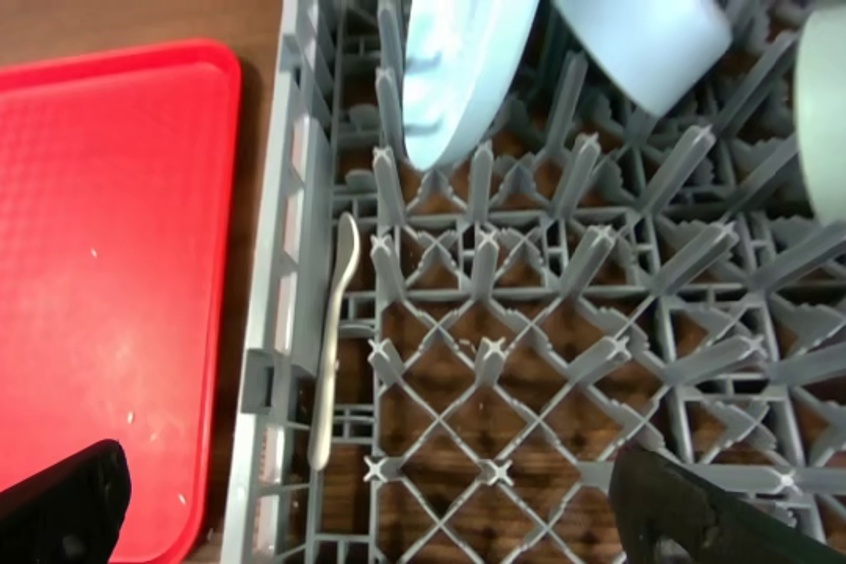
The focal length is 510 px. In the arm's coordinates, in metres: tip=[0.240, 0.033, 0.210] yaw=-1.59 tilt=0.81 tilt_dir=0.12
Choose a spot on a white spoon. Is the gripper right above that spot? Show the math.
White spoon: at (332, 339)
Spot straight below the gripper: (421, 475)
Gap right in the image: about -0.049 m
Gap up in the image: about 0.076 m
Image right, in the arm's axes = (cos(yaw), sin(yaw)) = (cos(-1.59), sin(-1.59)) = (-0.019, -1.000)
Image up, in the arm's axes = (-sin(yaw), cos(yaw)) = (1.000, -0.019)
Move = gap right * image right + gap up * image up = -0.049 * (-0.019, -1.000) + 0.076 * (1.000, -0.019) = (0.077, 0.048) m
New position = tip + move = (0.240, 0.033) + (0.077, 0.048) = (0.317, 0.081) m
Length of the move = sqrt(0.077^2 + 0.048^2) = 0.091 m
Lined up (within 0.02 m)? 0.091 >= 0.02, so no
